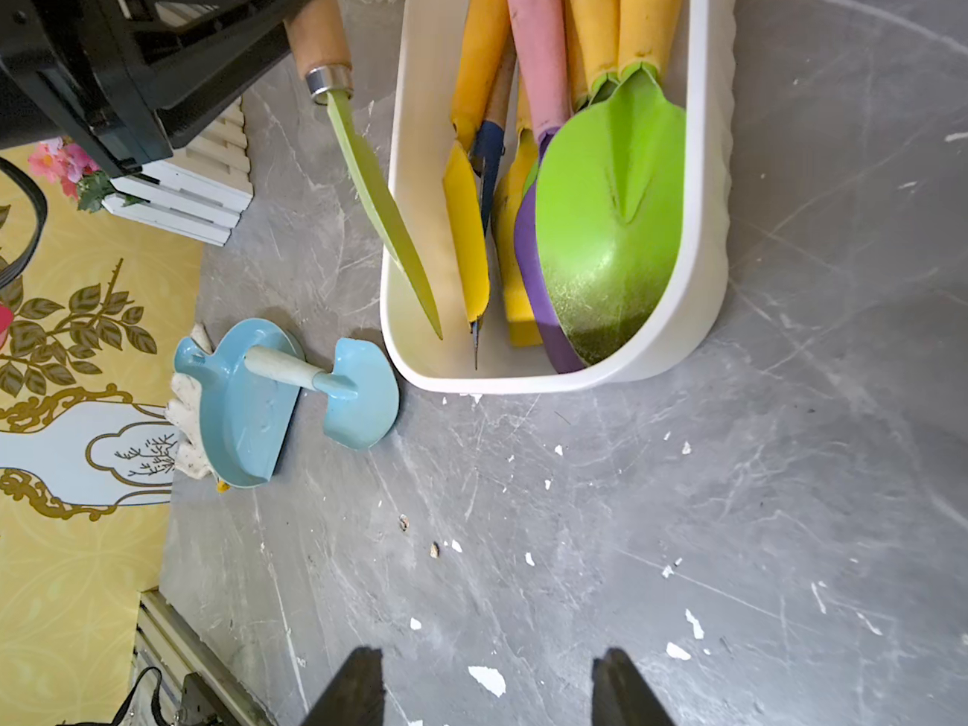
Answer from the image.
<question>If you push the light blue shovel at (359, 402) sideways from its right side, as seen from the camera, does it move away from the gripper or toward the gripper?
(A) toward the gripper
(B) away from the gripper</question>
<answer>B</answer>
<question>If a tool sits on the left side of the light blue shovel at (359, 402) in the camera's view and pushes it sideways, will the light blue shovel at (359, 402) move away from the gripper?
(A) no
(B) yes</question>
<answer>A</answer>
